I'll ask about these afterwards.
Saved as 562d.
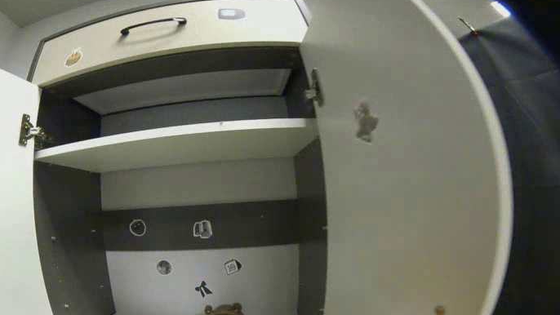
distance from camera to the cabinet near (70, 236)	374 millimeters
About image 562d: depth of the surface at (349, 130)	302 millimeters
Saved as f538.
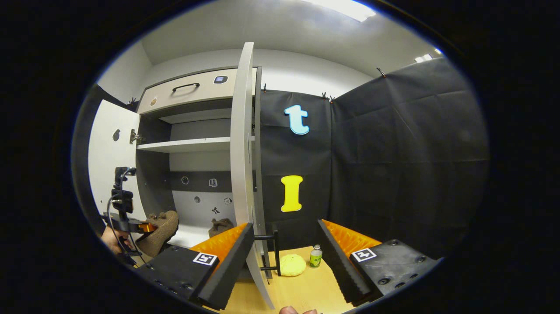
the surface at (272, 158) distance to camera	1038 millimeters
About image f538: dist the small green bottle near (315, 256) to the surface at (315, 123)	1148 millimeters
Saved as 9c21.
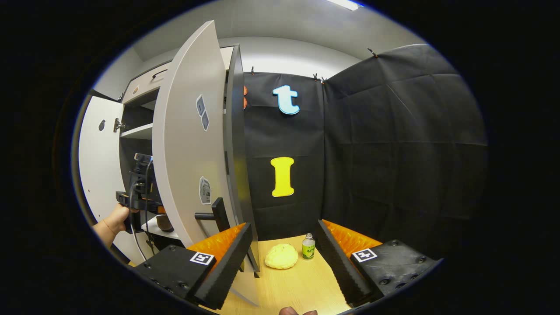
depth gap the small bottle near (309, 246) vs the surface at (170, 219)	465 millimeters
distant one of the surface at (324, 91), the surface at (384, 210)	the surface at (324, 91)
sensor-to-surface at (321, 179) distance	1132 millimeters
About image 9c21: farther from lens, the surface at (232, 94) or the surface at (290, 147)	the surface at (290, 147)
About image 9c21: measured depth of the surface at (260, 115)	960 millimeters
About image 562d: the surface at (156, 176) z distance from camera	595 millimeters
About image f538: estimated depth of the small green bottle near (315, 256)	560 millimeters
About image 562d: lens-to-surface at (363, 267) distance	256 millimeters
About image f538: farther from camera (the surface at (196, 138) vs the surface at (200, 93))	the surface at (196, 138)
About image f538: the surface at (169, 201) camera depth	553 millimeters
